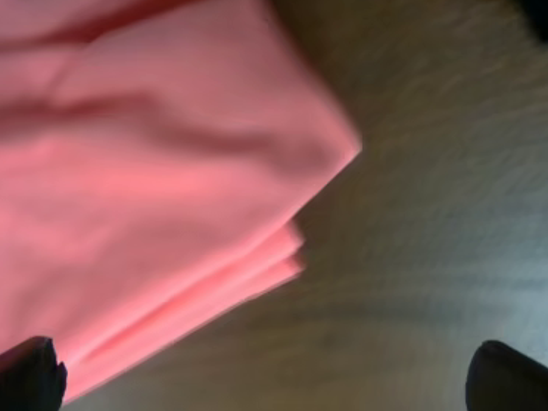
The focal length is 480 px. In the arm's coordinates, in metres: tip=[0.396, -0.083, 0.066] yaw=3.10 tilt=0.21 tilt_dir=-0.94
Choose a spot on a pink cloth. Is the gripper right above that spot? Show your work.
Pink cloth: pixel (77, 136)
Going straight down, the gripper lands at: (292, 236)
Offset right in the image ≈ -0.075 m
Offset up in the image ≈ 0.033 m
Image right, in the arm's axes = (cos(yaw), sin(yaw)) = (cos(3.10), sin(3.10)) = (-0.999, 0.042)
Image up, in the arm's axes = (-sin(yaw), cos(yaw)) = (-0.042, -0.999)
Move = offset right × image right + offset up × image up = -0.075 × (-0.999, 0.042) + 0.033 × (-0.042, -0.999) = (0.074, -0.036) m
Goal = tip + move = (0.396, -0.083) + (0.074, -0.036) = (0.470, -0.119) m
Length of the move = √(0.074² + (-0.036)²) = 0.082 m
Lined up (within 0.02 m)? 0.082 ≥ 0.02, so no
